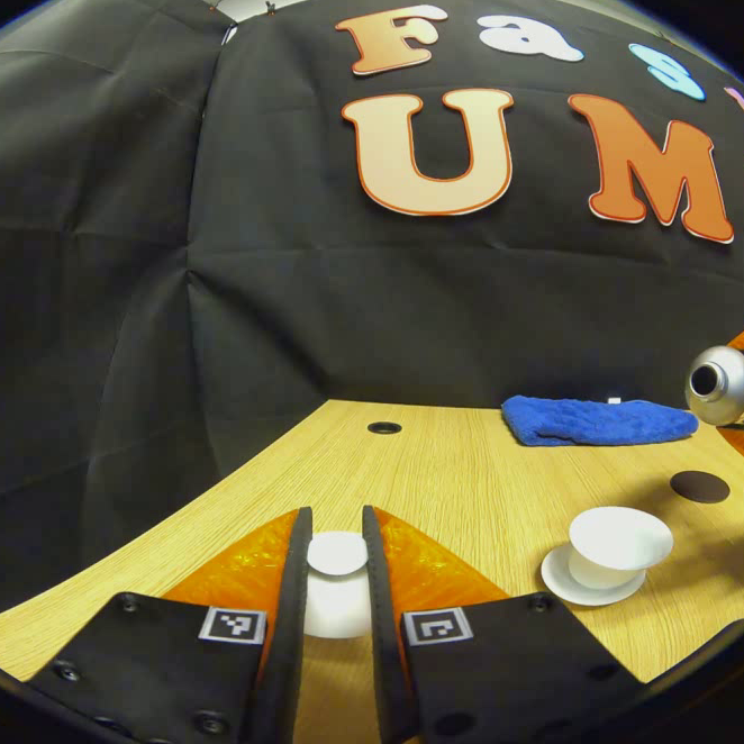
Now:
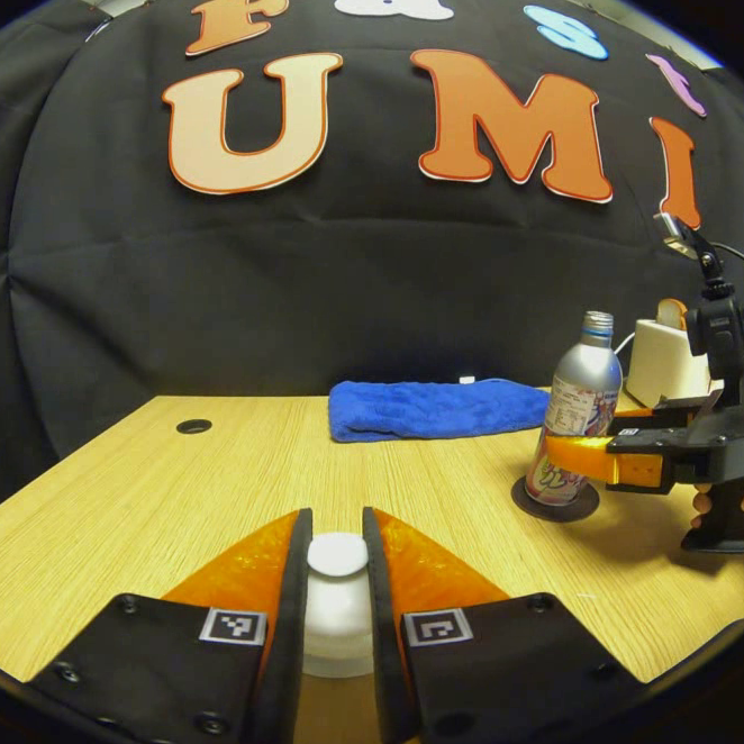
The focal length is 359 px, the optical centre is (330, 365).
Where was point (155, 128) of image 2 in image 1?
[337, 143]
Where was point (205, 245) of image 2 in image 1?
[400, 261]
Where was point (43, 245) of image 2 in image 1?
[226, 244]
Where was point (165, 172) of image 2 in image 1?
[355, 188]
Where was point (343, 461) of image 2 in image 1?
[536, 461]
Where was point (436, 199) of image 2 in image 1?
[603, 236]
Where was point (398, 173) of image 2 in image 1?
[572, 211]
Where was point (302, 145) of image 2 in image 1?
[491, 178]
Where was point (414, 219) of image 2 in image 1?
[584, 253]
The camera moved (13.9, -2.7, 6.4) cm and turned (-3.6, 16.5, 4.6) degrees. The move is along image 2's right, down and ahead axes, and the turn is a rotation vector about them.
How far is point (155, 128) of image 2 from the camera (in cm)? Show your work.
Same point in image 1: (337, 143)
Lens distortion: too large to triangulate
Estimated depth ≈ 44.8 cm
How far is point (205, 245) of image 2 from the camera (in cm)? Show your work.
Same point in image 1: (400, 261)
Lens distortion: too large to triangulate
Estimated depth ≈ 54.3 cm
